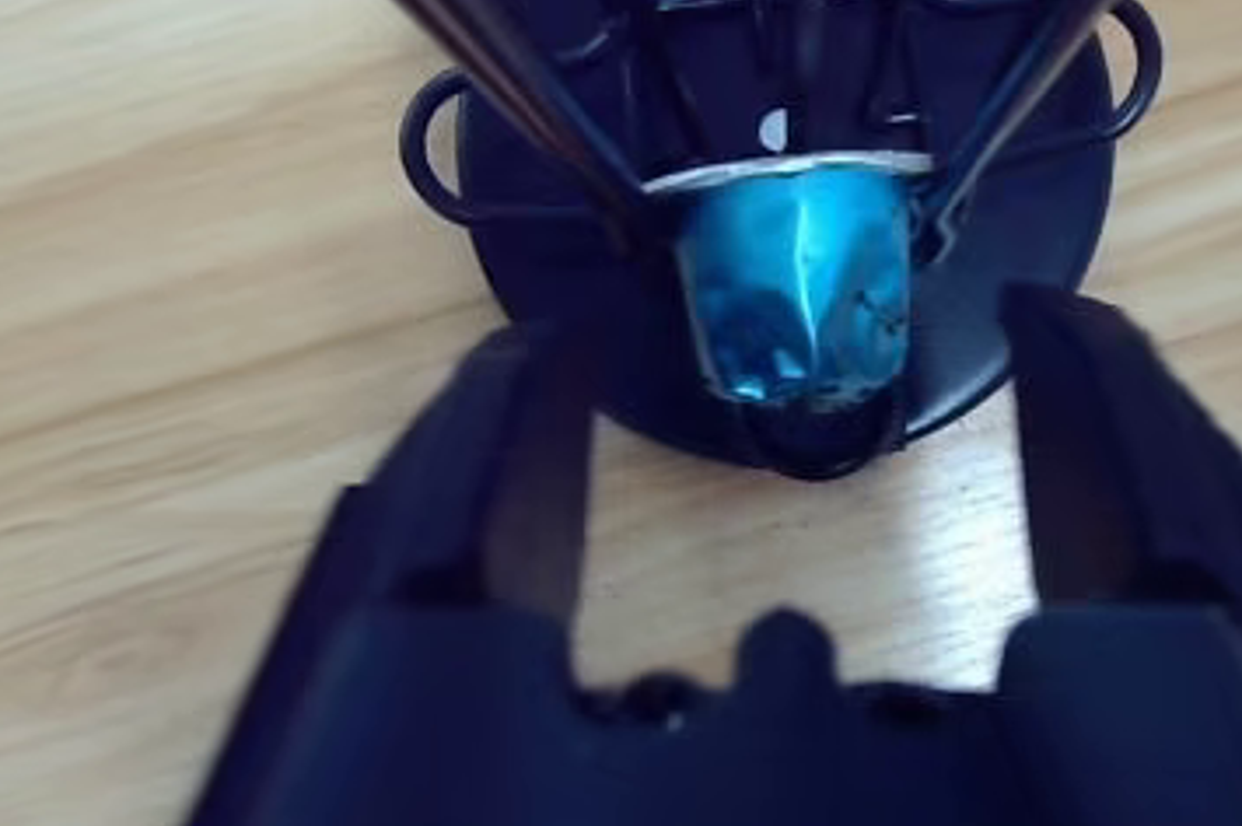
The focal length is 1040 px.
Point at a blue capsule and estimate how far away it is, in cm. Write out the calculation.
Position in the image: (788, 295)
Edge pixels: (787, 159), (787, 407)
Apparent size = 407 - 159 = 248 px
Physical size ~ 3.3 cm
Depth = focal length * physical size / apparent size = 1040 * 3.3 / 248 = 13.8 cm
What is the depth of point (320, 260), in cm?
18.1
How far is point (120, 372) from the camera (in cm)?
18.1
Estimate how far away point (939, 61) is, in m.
0.164
